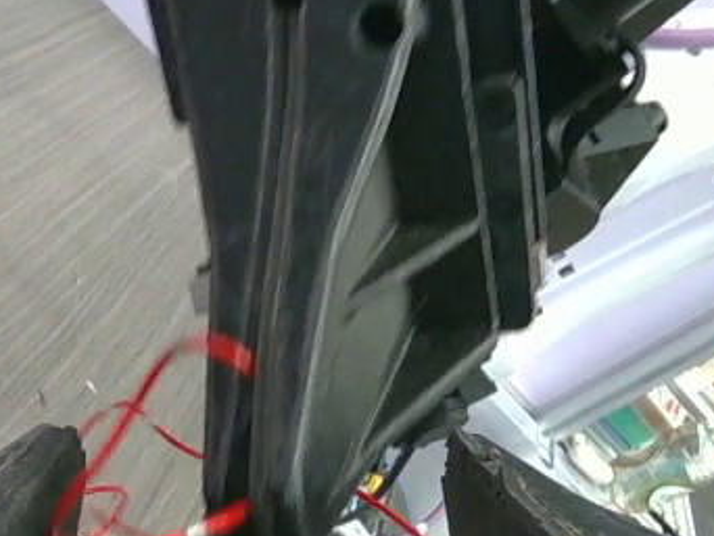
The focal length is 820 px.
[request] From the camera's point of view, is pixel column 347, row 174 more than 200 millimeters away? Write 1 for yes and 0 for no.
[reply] 0
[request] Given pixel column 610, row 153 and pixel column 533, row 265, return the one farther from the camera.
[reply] pixel column 610, row 153
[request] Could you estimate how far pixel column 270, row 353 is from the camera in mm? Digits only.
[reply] 110
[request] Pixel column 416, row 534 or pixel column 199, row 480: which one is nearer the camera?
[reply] pixel column 199, row 480
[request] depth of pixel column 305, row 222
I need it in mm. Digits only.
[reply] 120
